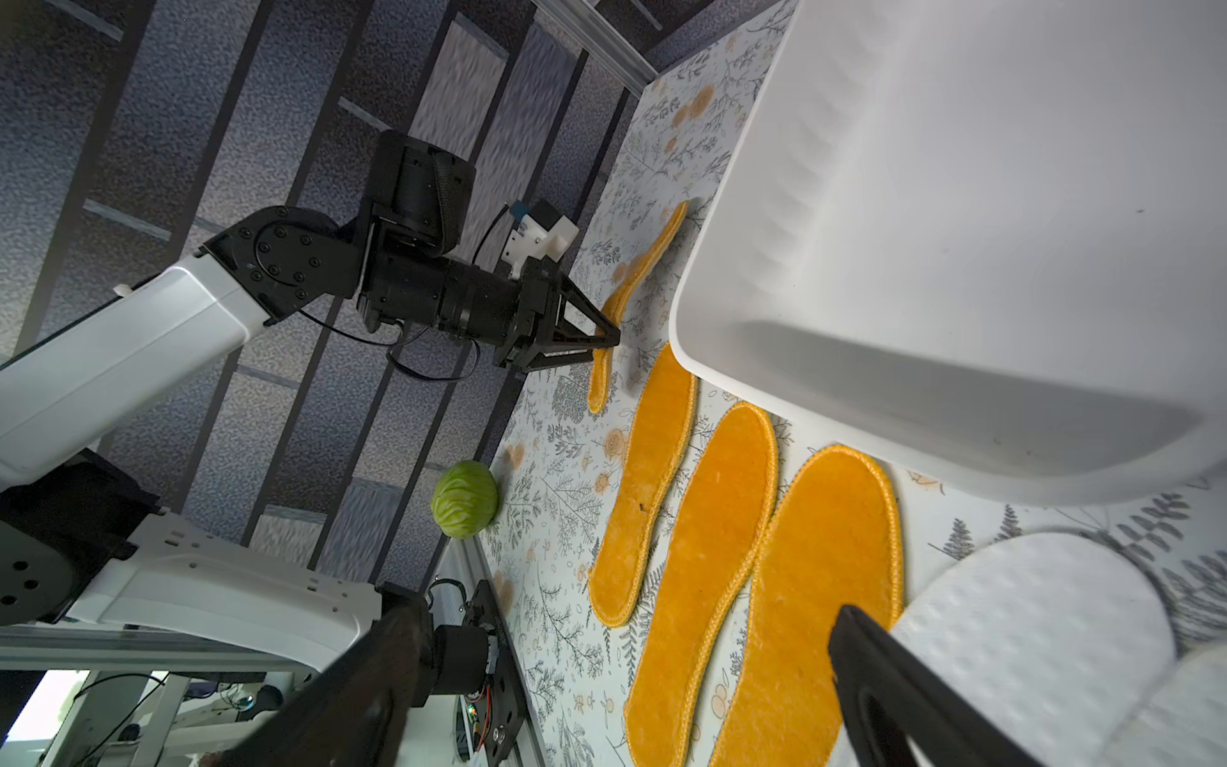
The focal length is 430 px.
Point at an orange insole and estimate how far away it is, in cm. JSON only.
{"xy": [730, 493], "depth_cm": 28.9}
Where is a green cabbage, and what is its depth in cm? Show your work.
Pixel: (466, 491)
Opposite edges: (445, 472), (484, 527)
Span in the image = √((484 − 445)² + (527 − 472)²) = 67 px
Real span ≈ 8.8 cm
Depth = focal length × real span / span in the image = 430 × 8.8 / 67 = 56.5 cm
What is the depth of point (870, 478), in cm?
22.3
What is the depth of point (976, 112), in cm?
23.8
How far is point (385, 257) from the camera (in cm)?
31.5
